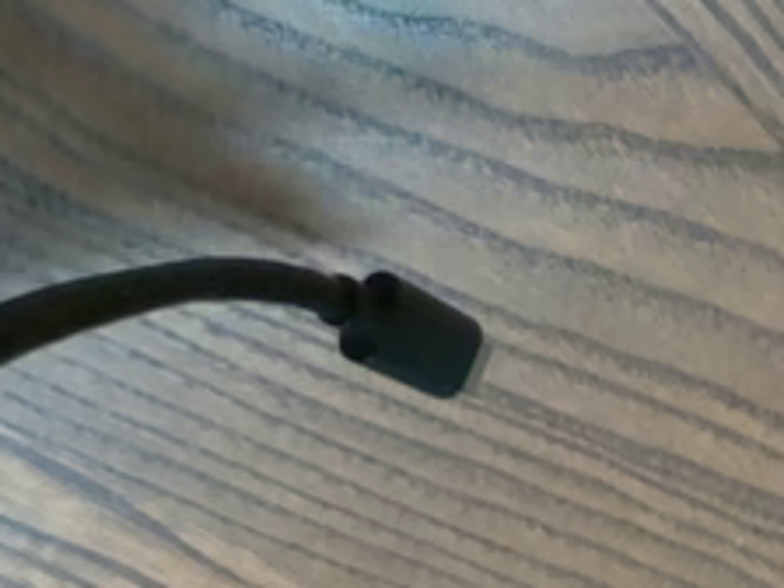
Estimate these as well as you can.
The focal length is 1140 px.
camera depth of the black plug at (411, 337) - 19.8 cm
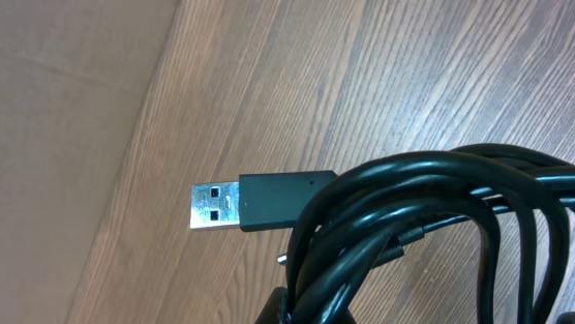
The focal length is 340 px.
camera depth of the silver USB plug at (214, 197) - 8.3 cm
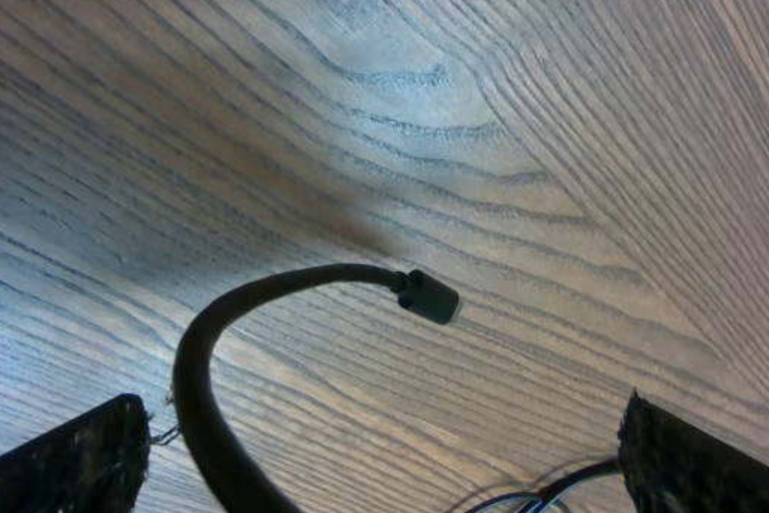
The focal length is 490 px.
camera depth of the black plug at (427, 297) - 20.1 cm
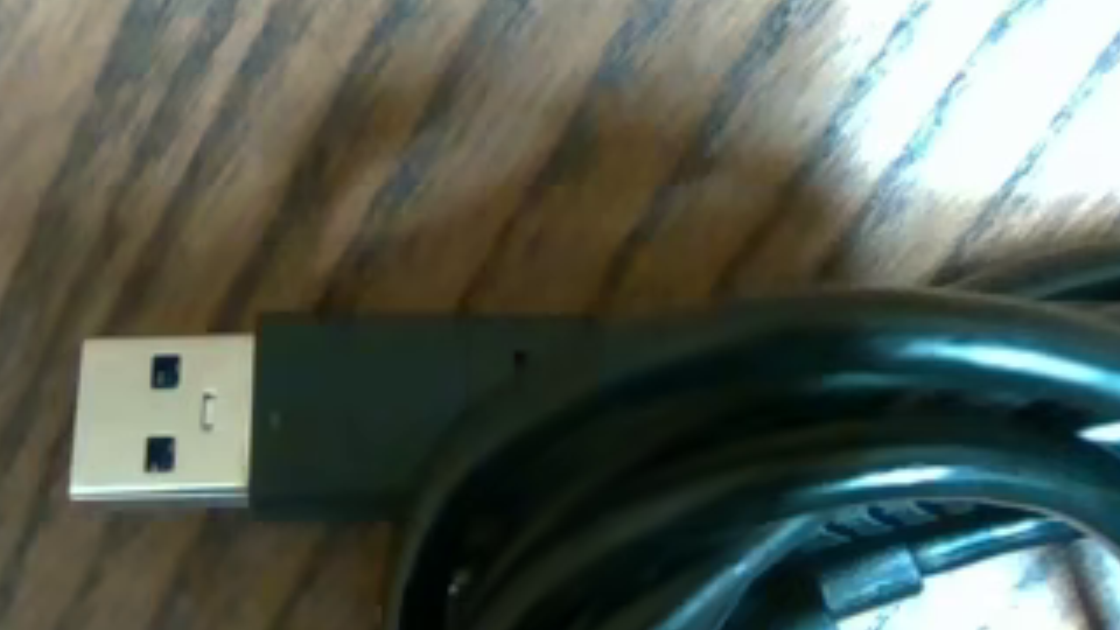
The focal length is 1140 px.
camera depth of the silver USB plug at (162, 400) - 8.6 cm
